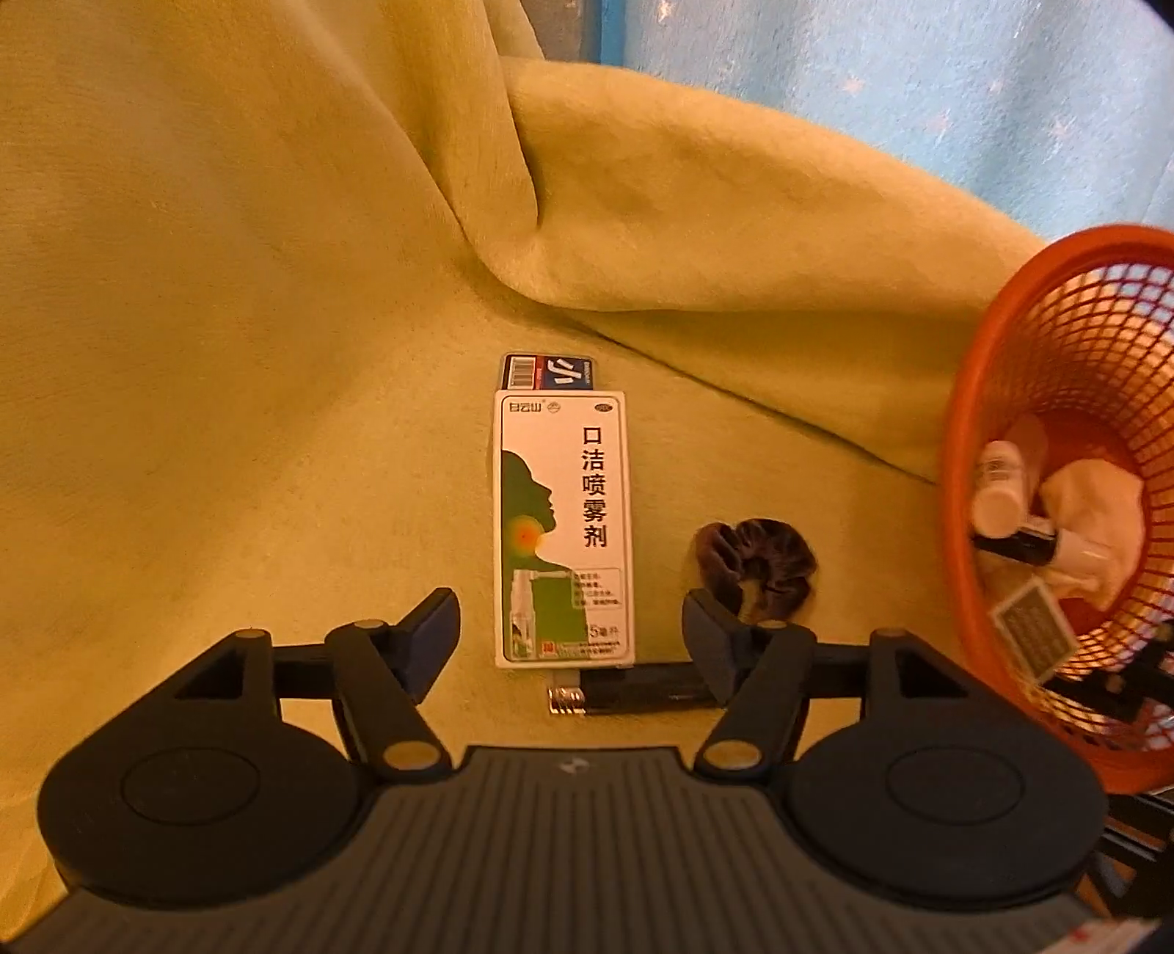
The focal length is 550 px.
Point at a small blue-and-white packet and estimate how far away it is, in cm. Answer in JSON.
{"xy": [549, 371], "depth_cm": 29.8}
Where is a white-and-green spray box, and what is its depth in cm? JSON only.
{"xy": [562, 529], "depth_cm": 22.1}
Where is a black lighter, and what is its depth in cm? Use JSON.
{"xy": [632, 696], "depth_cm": 22.3}
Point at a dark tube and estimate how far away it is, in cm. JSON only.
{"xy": [1021, 547], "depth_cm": 20.4}
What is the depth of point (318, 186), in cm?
21.0
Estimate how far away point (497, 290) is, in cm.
35.8
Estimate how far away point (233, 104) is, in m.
0.150
